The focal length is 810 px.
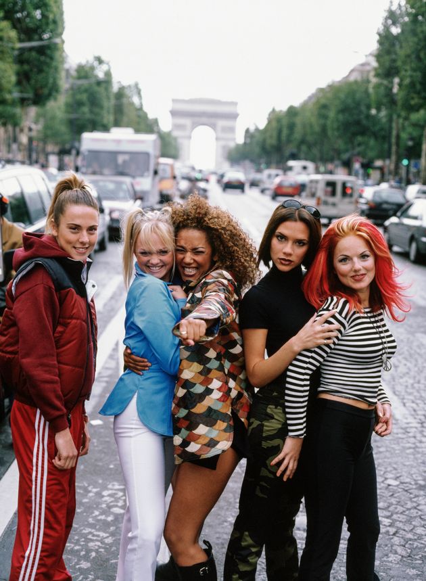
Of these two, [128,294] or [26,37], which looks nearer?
[128,294]

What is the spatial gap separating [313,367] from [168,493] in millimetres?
2122

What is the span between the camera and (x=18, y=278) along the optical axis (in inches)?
112

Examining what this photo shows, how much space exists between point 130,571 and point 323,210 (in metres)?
29.8

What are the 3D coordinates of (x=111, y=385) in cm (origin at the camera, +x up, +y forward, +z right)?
(-84, 715, -90)

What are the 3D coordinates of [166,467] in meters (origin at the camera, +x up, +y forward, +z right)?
(-0.68, 3.10, -0.18)

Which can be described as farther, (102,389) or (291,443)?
(102,389)

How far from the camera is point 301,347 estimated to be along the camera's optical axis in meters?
2.83

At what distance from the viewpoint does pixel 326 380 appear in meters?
2.95

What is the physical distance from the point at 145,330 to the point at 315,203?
96.7 ft

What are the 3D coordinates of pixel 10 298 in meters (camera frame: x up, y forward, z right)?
(-0.03, 2.96, -0.74)

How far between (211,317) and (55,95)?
45.4 m

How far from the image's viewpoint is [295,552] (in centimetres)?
327

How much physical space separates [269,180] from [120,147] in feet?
158

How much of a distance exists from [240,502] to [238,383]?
20.9 inches

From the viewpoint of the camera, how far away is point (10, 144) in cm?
6297

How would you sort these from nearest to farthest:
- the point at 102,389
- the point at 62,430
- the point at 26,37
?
the point at 62,430
the point at 102,389
the point at 26,37

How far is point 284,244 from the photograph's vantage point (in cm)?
306

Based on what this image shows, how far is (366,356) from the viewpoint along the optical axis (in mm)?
2928

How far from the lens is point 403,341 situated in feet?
32.0

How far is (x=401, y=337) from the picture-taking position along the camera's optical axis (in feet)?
33.0

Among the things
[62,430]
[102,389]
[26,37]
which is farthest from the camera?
[26,37]

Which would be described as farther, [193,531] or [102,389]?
[102,389]
